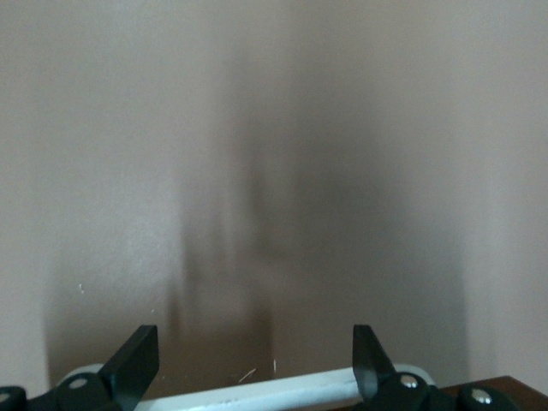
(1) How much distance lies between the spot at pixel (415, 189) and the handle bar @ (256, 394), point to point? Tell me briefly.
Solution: Looks like 23.4cm.
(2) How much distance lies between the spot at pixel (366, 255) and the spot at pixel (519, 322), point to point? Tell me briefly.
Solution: Looks like 17.6cm.
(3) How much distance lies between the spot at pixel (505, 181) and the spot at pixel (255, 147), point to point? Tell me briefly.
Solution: Looks like 24.5cm.
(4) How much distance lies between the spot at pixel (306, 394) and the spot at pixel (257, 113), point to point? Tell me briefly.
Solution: Looks like 21.2cm.
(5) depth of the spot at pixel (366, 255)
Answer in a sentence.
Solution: I'd say 29.5cm.
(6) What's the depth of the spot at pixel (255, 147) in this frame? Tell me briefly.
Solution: Estimated at 27.8cm.
